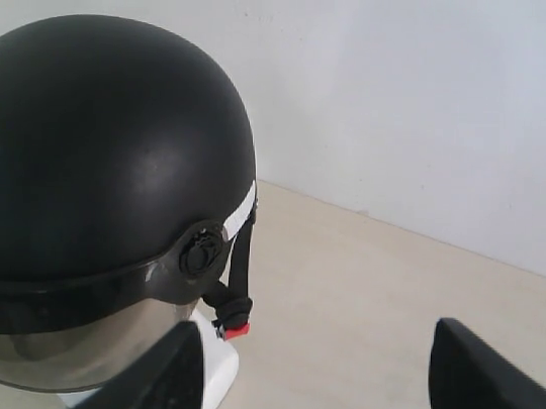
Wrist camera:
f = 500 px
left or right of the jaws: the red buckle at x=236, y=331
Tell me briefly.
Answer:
My answer: left.
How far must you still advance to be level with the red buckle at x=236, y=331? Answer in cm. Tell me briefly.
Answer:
28.6 centimeters forward.
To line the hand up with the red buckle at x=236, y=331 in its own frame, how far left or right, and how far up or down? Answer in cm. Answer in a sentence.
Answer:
It's 7.2 centimeters left and 18.1 centimeters down in the gripper's frame.
